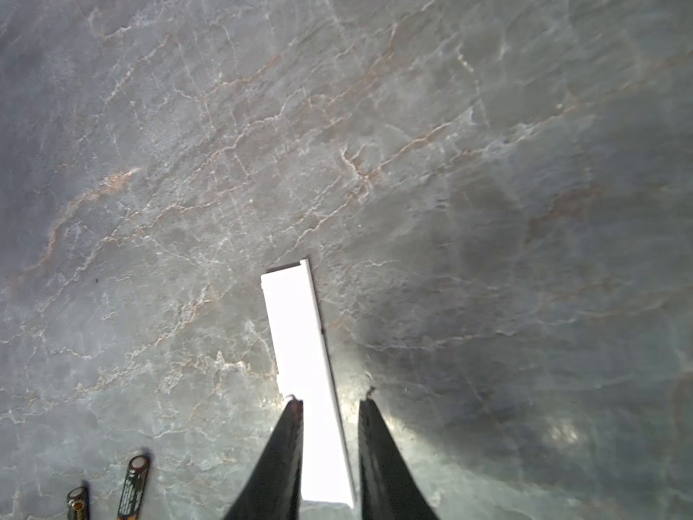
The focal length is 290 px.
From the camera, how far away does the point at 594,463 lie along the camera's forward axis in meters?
0.100

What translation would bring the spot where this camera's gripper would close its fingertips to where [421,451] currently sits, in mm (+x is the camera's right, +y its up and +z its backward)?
(35, -21, -21)

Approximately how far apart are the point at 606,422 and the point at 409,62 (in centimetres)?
13.2

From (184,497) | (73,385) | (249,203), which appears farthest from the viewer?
(73,385)

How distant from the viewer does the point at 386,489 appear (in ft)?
0.207

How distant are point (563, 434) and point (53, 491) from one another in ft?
1.048

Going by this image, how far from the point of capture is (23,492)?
0.216m

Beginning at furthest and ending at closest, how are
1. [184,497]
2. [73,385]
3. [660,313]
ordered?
[73,385], [184,497], [660,313]

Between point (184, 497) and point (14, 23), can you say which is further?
point (14, 23)

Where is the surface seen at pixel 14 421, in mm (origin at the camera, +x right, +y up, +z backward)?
(-265, -120, -217)

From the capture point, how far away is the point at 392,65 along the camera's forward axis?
0.376ft

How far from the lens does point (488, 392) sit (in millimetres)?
109

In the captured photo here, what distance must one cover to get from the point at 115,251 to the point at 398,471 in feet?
0.632

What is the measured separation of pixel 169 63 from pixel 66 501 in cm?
26.6

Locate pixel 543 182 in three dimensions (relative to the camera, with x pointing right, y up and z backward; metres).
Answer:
(0.065, 0.024, -0.101)

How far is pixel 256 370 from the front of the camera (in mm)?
140

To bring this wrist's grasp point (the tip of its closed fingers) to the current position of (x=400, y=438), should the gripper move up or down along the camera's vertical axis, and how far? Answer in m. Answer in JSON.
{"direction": "down", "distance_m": 0.018}

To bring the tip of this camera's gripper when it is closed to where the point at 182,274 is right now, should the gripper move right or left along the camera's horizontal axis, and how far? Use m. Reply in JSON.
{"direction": "left", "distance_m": 0.084}

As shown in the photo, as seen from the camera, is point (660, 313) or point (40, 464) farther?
point (40, 464)

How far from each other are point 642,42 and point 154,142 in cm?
20.9

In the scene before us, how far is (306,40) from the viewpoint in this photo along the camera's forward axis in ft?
0.412

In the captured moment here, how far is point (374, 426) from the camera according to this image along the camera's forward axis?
0.268ft

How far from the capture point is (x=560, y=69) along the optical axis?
0.098 meters

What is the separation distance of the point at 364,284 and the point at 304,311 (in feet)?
0.095

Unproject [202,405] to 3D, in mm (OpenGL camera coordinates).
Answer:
(-78, -72, -152)

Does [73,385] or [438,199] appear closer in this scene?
[438,199]

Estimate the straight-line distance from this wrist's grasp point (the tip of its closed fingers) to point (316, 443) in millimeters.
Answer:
44
